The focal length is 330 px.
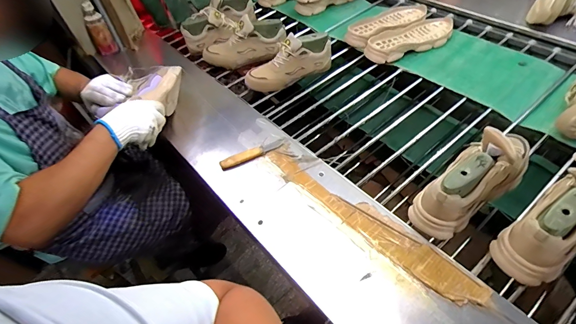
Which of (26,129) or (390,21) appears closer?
(26,129)

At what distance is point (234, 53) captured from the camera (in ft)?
3.570

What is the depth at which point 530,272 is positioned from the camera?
1.931 ft

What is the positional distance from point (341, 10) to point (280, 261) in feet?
3.547

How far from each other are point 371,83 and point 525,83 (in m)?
0.431

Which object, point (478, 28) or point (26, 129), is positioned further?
point (478, 28)

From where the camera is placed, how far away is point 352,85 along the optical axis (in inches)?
43.15

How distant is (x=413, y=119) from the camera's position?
4.122 ft

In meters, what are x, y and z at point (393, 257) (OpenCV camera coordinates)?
(0.196, 0.179, 0.617)

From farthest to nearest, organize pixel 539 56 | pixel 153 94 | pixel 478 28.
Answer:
pixel 478 28 > pixel 539 56 > pixel 153 94

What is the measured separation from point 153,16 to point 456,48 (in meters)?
1.114

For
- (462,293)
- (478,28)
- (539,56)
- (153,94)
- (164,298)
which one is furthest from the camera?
(478,28)

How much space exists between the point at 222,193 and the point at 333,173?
26.0 centimetres

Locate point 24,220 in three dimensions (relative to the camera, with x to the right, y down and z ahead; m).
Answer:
(-0.448, 0.099, 0.560)

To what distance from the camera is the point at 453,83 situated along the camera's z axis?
97.9 cm

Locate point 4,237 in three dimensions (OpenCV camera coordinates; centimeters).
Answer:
(-47.0, 12.6, 54.8)

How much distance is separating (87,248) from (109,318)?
694 millimetres

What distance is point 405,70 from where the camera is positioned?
3.352ft

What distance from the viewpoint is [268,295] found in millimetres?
1288

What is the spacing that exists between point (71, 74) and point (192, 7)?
1.885 ft

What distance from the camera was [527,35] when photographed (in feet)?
3.492

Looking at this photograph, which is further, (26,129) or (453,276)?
(26,129)

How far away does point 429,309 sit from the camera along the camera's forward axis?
0.552 metres
